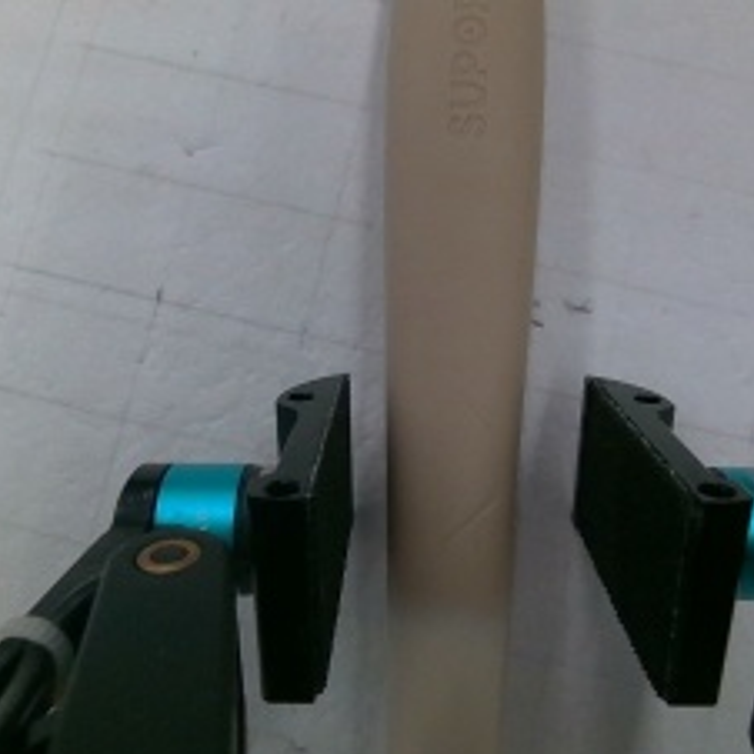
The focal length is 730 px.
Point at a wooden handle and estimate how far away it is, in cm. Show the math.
Location: (468, 41)
Edges: (388, 398), (518, 401)
Apparent size = sqrt((518 - 388)^2 + (401 - 398)^2) = 130 px
True size ≈ 1.6 cm
Depth = focal length * true size / apparent size = 730 * 1.6 / 130 = 9.0 cm
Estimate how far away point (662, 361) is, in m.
0.11
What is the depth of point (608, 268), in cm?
11.5
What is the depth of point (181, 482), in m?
0.08
